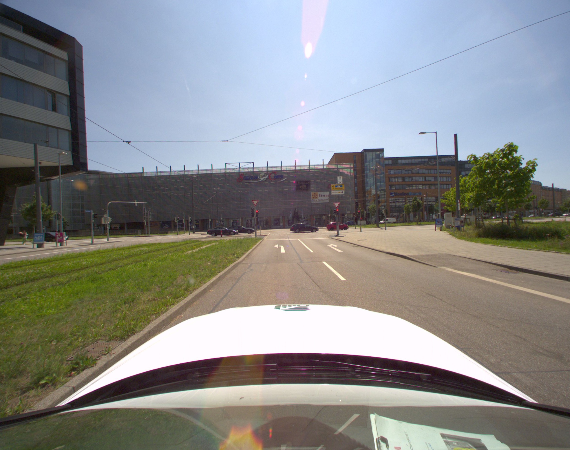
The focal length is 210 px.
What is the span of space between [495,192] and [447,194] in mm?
18938

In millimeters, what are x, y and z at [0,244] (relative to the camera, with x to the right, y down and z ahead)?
(-31286, 2260, 23120)

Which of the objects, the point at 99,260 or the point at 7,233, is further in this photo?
the point at 7,233

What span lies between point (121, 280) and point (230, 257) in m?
3.98

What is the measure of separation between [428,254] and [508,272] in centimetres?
307

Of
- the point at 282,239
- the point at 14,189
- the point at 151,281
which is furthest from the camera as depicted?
the point at 14,189

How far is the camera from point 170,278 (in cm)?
592

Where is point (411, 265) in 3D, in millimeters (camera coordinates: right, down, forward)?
(4402, 1473, 7677)

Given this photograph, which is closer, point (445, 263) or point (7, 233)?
point (445, 263)

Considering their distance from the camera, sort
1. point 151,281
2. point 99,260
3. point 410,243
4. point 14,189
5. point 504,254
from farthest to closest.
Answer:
1. point 14,189
2. point 410,243
3. point 99,260
4. point 504,254
5. point 151,281

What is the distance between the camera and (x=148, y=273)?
6.54 meters

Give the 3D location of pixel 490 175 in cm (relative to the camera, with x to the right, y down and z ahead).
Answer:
(1388, -330, 1467)

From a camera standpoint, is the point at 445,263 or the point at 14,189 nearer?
the point at 445,263

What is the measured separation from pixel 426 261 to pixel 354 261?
8.62 feet

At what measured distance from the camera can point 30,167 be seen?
2240 cm

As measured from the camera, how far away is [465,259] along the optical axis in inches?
318

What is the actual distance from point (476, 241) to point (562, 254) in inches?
165

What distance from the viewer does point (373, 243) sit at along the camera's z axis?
1457 centimetres

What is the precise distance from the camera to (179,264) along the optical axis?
8.23 meters

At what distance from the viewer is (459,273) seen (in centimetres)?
627

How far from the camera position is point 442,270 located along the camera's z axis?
674 cm

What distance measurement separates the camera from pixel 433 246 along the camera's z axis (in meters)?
11.2

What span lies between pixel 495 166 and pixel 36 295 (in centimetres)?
2087
